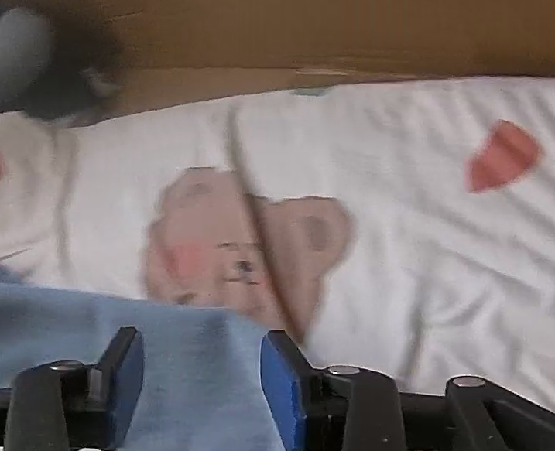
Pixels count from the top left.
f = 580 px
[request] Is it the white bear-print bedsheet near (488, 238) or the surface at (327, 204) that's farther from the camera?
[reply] the surface at (327, 204)
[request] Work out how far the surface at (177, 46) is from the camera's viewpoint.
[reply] 74.0 cm
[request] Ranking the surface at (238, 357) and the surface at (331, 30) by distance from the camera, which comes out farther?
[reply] the surface at (331, 30)
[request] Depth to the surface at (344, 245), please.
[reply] 44.8 cm
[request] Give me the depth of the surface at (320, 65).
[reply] 64.3 cm
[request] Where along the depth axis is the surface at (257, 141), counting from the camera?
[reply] 56.8 cm
